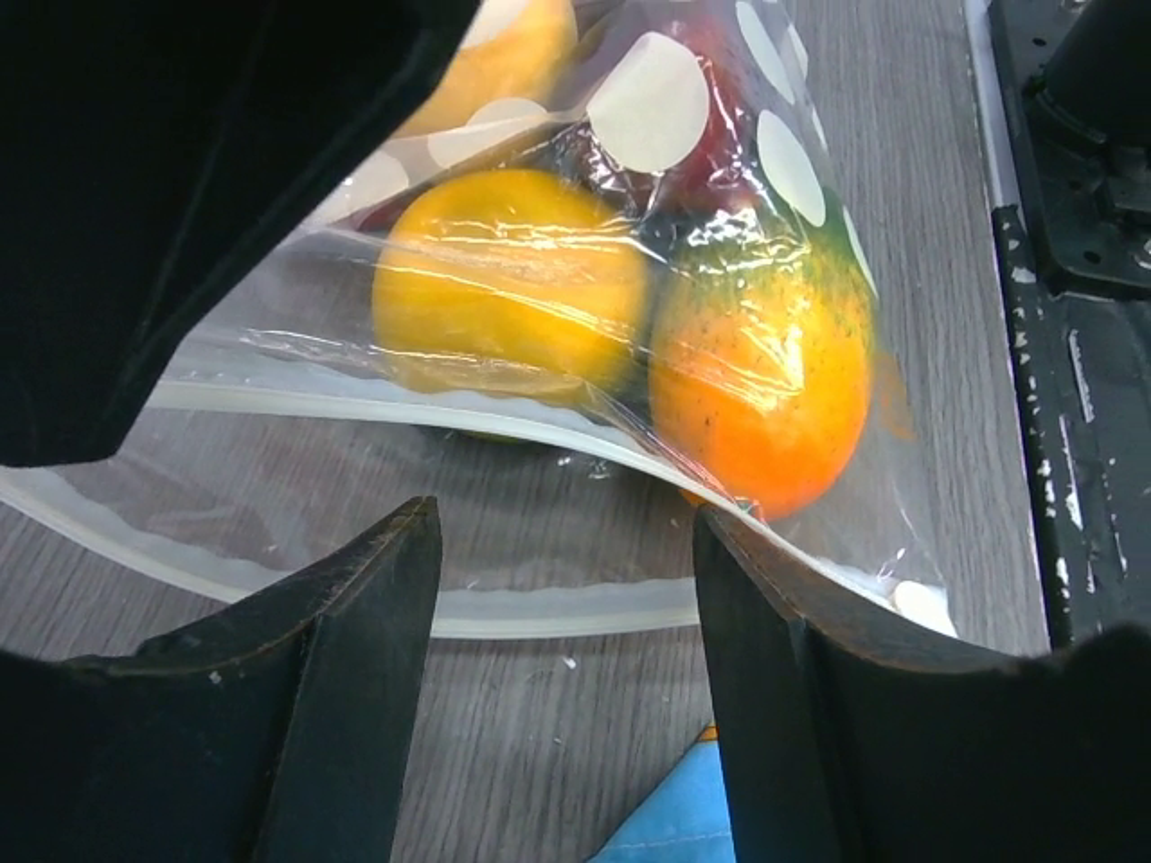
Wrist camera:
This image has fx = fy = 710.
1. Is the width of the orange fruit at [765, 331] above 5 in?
no
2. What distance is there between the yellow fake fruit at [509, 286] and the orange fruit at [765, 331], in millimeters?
My estimate is 57 mm.
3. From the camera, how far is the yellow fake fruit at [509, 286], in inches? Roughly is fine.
Approximately 6 in.
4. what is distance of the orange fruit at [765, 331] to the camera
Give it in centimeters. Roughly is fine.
15 cm, roughly.
